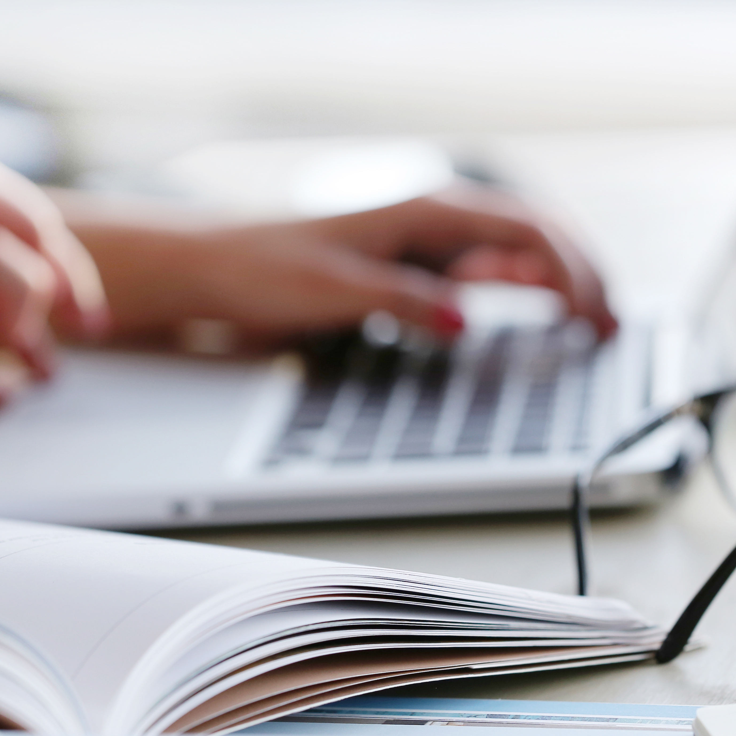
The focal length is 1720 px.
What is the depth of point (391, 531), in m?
0.595
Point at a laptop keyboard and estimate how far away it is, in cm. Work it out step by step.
Pixel: (444, 400)
Opposite edges: (289, 420), (590, 382)
Apparent size = √((590 - 289)² + (420 - 382)²) = 303 px
Physical size ≈ 11.9 cm
Distance = focal length · physical size / apparent size = 1720 · 11.9 / 303 = 67.6 cm
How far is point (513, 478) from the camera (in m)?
0.589
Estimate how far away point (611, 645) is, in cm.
48.4
